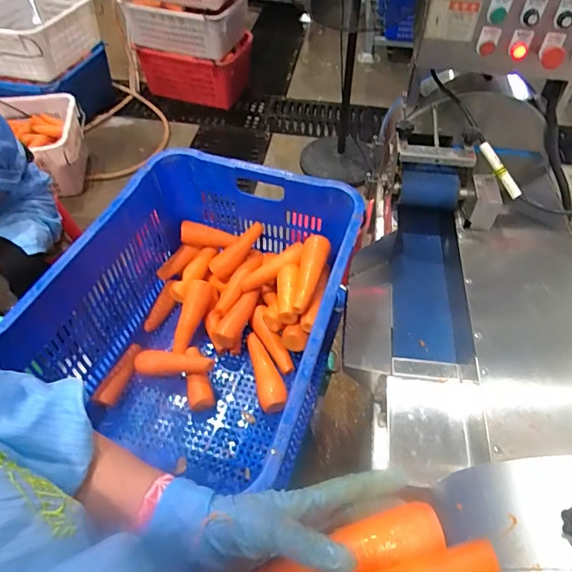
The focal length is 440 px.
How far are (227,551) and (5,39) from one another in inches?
102.93

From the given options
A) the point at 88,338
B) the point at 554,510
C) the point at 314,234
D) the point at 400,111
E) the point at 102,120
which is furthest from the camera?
the point at 102,120

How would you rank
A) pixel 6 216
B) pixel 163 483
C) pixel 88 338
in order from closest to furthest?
pixel 163 483, pixel 88 338, pixel 6 216

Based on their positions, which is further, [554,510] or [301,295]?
[301,295]

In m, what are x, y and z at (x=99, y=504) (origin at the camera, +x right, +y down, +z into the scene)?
(-0.131, 0.154, 0.321)

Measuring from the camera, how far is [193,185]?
905 millimetres

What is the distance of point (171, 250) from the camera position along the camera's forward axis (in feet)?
3.376

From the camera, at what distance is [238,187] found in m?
0.890

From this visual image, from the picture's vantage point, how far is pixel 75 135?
2.190 m

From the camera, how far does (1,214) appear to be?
1.389 m

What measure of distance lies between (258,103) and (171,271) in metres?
2.067

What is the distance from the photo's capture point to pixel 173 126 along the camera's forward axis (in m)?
2.479

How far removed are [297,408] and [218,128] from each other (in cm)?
219.0

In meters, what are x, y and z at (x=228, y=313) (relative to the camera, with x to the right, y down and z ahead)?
(-0.116, 0.056, 0.899)

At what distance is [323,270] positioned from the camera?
0.832 m

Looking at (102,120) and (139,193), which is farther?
(102,120)

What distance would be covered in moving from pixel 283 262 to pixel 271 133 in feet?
5.794

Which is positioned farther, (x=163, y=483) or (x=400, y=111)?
(x=400, y=111)

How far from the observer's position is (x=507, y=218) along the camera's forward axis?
958mm

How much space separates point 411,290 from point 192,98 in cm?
224.3

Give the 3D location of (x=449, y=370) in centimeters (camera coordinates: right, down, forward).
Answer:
(29.7, 15.2, 77.7)

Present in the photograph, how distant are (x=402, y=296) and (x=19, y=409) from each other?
0.742m

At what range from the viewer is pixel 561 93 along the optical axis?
90.1 centimetres
